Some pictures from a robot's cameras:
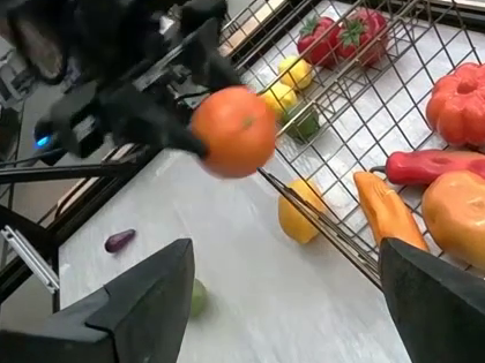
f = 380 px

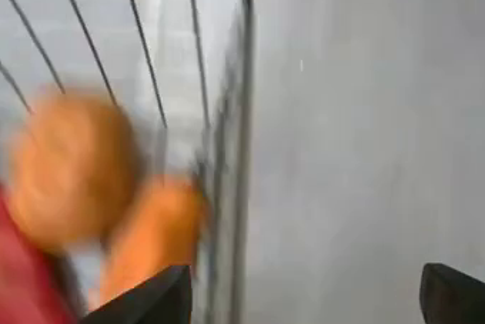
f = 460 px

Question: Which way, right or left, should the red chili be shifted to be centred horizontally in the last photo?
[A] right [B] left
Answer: A

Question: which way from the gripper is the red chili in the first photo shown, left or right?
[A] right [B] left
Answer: A

